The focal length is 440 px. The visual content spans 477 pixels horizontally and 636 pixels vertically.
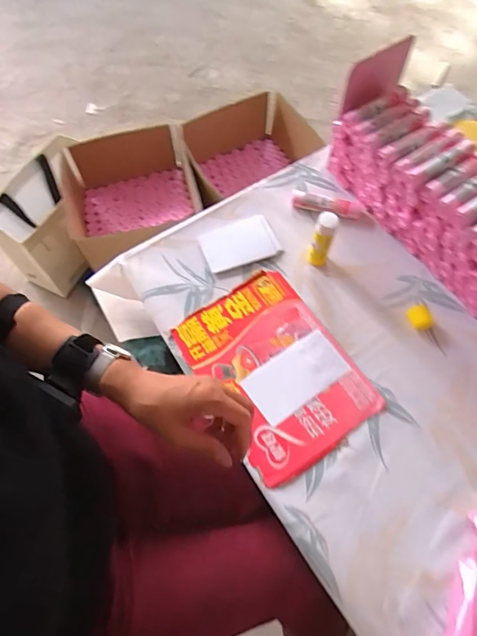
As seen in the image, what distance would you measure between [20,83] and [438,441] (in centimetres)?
198.6

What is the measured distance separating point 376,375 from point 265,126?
2.793 feet

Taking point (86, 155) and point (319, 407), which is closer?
point (319, 407)

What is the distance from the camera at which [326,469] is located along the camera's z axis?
0.591 meters

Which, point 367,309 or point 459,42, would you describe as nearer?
point 367,309

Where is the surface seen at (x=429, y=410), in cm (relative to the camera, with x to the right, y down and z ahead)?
(27.1, 13.2, 62.8)

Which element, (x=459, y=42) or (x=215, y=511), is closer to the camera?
(x=215, y=511)

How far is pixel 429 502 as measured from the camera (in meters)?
0.568

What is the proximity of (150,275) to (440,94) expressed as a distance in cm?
68.5

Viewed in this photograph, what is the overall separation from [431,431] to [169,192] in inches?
34.44

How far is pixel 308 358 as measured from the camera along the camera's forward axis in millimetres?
658

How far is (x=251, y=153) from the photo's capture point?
1.217m

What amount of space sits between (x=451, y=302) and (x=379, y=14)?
1757 mm

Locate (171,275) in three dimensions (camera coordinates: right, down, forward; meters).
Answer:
(-0.112, -0.070, 0.734)

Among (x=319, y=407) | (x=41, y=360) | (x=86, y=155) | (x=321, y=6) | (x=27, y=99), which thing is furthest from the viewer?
(x=321, y=6)

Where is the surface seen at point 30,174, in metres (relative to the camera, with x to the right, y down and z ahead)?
(-0.579, -0.399, 1.228)

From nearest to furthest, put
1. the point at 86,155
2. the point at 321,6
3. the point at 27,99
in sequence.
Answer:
the point at 86,155 → the point at 27,99 → the point at 321,6

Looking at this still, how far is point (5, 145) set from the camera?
167.0cm

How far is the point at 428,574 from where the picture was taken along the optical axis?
52.8 centimetres

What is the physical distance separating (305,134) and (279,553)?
3.260 ft

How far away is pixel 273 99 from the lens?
3.670 ft

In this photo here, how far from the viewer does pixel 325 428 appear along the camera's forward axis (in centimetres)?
61.4

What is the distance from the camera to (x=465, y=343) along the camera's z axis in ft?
2.204
